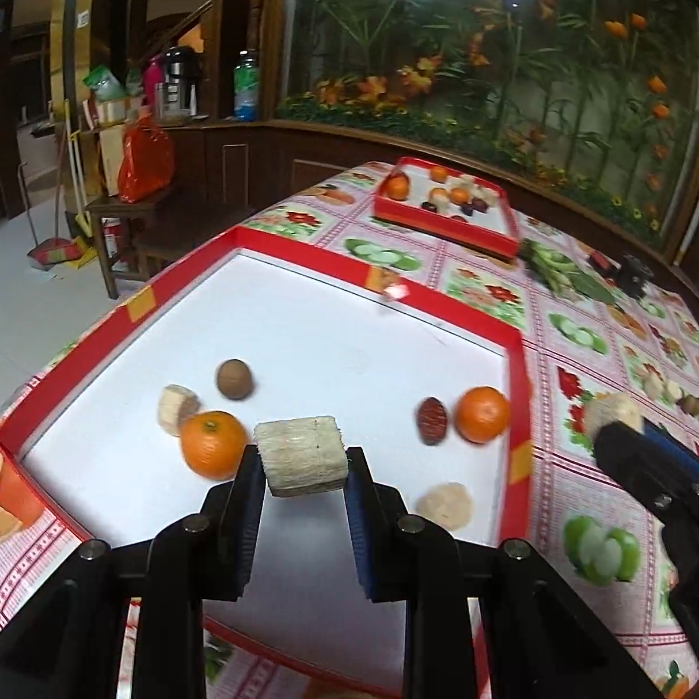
Suppose two grippers wait at opposite side edges of the image. Which one, left or right, has the shorter reach to the orange located at (213, 438)? left
The brown round fruit located at (235, 378) would vanish from the frame earliest under a pan in which direction, left or right? right
